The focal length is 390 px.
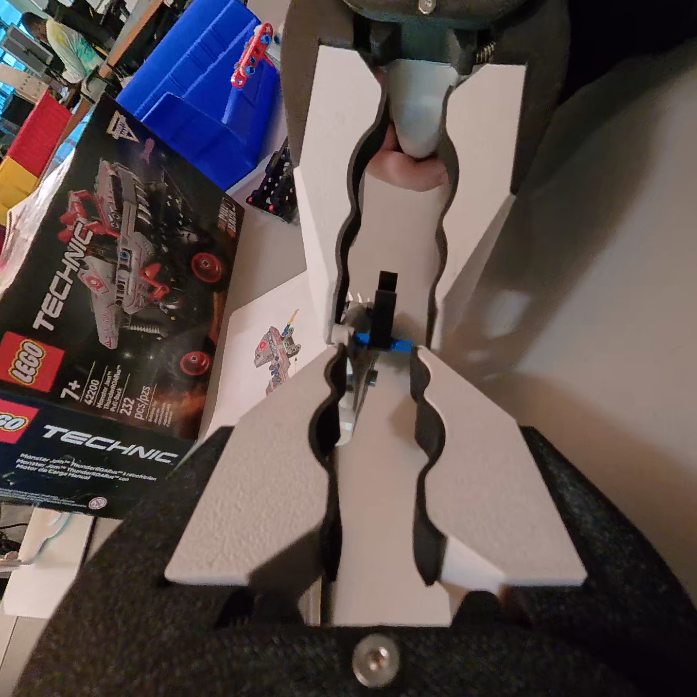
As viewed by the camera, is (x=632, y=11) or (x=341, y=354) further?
(x=632, y=11)

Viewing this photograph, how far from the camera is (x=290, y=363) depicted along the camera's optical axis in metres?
0.289

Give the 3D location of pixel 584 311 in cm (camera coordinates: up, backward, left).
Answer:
(1.6, -17.0, -10.7)

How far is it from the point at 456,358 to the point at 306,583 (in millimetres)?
153

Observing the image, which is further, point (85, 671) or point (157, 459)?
point (157, 459)

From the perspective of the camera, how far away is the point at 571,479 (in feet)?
0.247

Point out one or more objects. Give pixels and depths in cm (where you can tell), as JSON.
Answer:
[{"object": "open instruction booklet", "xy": [262, 344], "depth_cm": 32.3}, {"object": "blue pin", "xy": [402, 346]}]

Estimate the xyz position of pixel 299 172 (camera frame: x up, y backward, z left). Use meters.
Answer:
(0.062, -0.150, 0.016)

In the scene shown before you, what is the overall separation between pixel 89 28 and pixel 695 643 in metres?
4.802

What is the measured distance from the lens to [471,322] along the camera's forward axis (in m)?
0.206

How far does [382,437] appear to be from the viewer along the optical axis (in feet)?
0.688

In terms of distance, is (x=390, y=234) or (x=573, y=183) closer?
(x=573, y=183)

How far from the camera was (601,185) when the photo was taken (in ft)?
0.629

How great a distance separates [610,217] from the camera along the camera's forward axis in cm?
18.1

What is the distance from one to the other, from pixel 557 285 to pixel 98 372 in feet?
0.963

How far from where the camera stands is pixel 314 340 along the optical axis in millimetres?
282

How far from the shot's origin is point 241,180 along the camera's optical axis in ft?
1.643

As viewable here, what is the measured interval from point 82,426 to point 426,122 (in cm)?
27.7
